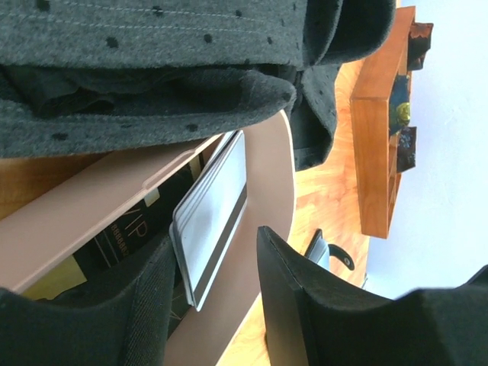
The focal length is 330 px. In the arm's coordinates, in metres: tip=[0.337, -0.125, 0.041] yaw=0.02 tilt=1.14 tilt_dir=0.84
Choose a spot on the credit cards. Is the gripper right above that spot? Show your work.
Credit cards: at (210, 210)
Where the gripper would land: (203, 224)
Error right in the image ≈ 0.008 m
Error up in the image ≈ 0.006 m
Image right, in the arm's axes = (cos(yaw), sin(yaw)) = (cos(0.02), sin(0.02)) = (1.000, 0.020)
Image up, in the arm's axes = (-sin(yaw), cos(yaw)) = (-0.020, 1.000)
Move = error right · image right + error up · image up = 0.008 · (1.000, 0.020) + 0.006 · (-0.020, 1.000) = (0.008, 0.006) m
Goal = tip + move = (0.337, -0.125) + (0.008, 0.006) = (0.345, -0.119) m
Length of the move = √(0.008² + 0.006²) = 0.010 m
Lined up (within 0.02 m)? 0.010 < 0.02, so yes
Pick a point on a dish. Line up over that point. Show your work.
Dish: at (271, 175)
Where the gripper would land: (203, 224)
Error right in the image ≈ 0.063 m
Error up in the image ≈ 0.018 m
Image right, in the arm's axes = (cos(yaw), sin(yaw)) = (cos(0.02), sin(0.02)) = (1.000, 0.020)
Image up, in the arm's axes = (-sin(yaw), cos(yaw)) = (-0.020, 1.000)
Move = error right · image right + error up · image up = 0.063 · (1.000, 0.020) + 0.018 · (-0.020, 1.000) = (0.063, 0.019) m
Goal = tip + move = (0.337, -0.125) + (0.063, 0.019) = (0.400, -0.106) m
Length of the move = √(0.063² + 0.019²) = 0.066 m
Lined up already (within 0.02 m)? 0.066 ≥ 0.02, so no
